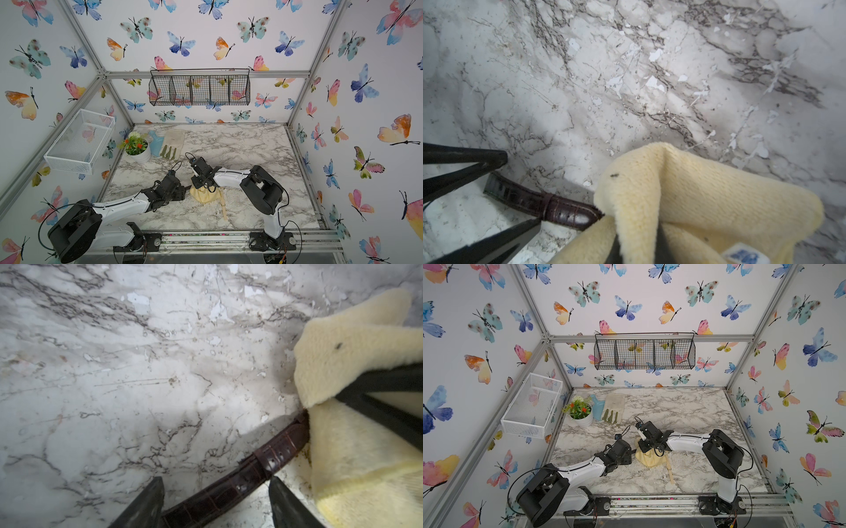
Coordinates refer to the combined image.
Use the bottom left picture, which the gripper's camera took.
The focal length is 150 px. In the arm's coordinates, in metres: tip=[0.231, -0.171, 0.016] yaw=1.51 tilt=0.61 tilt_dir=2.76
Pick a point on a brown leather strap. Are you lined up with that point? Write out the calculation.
Brown leather strap: at (263, 462)
Spot straight below the gripper: (212, 480)
Gap right in the picture ≈ 0.034 m
Gap up in the picture ≈ 0.010 m
Picture right, in the arm's axes = (cos(yaw), sin(yaw)) = (cos(1.51), sin(1.51)) = (0.061, 0.998)
Picture up, in the arm's axes = (-sin(yaw), cos(yaw)) = (-0.998, 0.061)
Move = gap right × picture right + gap up × picture up = 0.034 × (0.061, 0.998) + 0.010 × (-0.998, 0.061) = (-0.008, 0.035) m
Target = tip + move = (0.231, -0.171) + (-0.008, 0.035) = (0.223, -0.136) m
Length of the move = √((-0.008)² + 0.035²) = 0.036 m
Lined up (within 0.02 m)? 0.036 ≥ 0.02, so no
